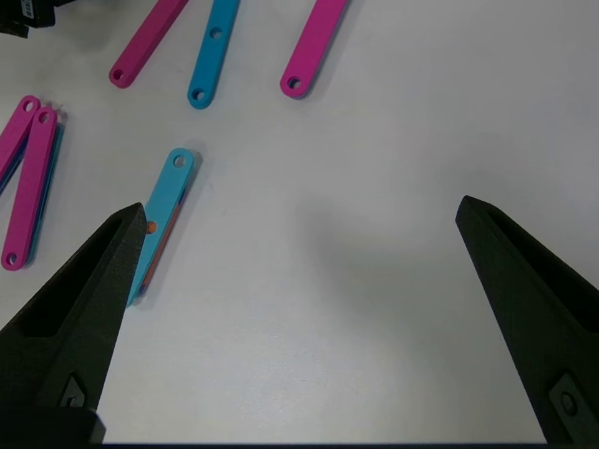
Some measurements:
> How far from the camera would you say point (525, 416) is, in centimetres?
approximately 23.0 cm
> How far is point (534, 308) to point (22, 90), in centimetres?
approximately 39.4 cm
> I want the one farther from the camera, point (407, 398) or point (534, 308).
point (407, 398)
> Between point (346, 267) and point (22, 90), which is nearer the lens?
point (346, 267)
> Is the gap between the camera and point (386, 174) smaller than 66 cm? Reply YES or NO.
YES
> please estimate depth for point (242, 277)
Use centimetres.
approximately 26.9 cm
